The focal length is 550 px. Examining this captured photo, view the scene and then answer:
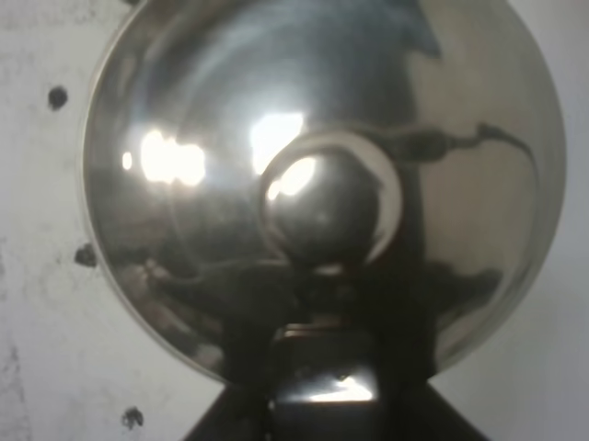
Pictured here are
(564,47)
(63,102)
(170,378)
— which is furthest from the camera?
(564,47)

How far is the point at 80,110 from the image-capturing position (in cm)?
24.0

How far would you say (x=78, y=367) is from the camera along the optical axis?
25.7 cm

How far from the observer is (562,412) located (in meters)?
0.353

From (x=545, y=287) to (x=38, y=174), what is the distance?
0.281 meters

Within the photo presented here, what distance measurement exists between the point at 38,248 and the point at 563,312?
0.295 m

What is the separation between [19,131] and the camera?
0.770 feet

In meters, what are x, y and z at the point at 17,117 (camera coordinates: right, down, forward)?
(-0.115, -0.045, 0.234)

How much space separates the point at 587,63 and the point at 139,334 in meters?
0.285

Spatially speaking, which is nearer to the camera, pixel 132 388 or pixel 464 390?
pixel 132 388

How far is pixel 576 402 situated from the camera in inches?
13.98

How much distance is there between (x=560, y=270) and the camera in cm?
33.4

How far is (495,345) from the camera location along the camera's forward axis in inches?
12.91

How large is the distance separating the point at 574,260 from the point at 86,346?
0.278m

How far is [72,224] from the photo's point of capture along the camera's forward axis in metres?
0.246

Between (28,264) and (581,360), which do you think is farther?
(581,360)

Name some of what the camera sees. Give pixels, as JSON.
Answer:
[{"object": "lid knob", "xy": [321, 208]}, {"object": "teapot", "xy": [184, 111]}]

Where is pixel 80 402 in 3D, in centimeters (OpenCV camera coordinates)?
(-9.8, 8.3, 26.0)
